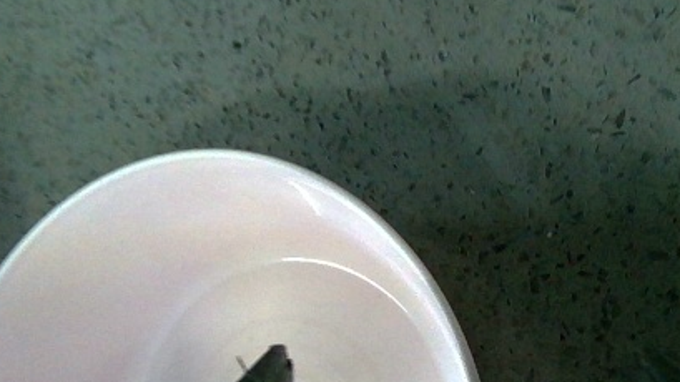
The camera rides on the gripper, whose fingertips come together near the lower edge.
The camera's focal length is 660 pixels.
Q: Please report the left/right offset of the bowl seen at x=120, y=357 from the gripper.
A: left: 7.8 centimetres
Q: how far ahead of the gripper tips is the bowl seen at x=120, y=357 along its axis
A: 4.8 centimetres
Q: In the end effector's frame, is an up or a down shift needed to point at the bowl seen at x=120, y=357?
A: down
